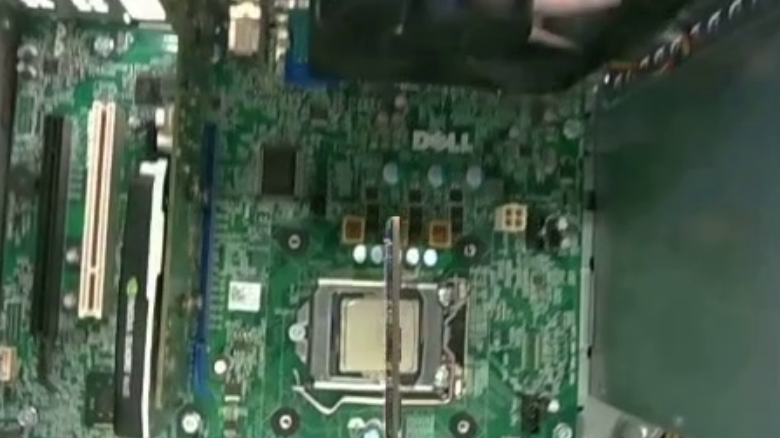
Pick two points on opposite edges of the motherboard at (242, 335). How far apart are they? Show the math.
True size ≈ 24.5 cm
Edge pixels: (0, 312), (578, 367)
Apparent size = √((578 − 0)² + (367 − 312)²) = 581 px
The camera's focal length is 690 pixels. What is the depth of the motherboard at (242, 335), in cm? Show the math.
Depth = focal length × true size / apparent size = 690 × 24.5 / 581 = 29.1 cm
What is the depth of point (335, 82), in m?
0.30
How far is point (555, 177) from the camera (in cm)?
30.3
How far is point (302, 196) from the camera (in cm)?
29.5
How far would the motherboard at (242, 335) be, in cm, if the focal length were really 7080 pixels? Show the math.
Depth = focal length × true size / apparent size = 7080 × 24.5 / 581 = 298.6 cm
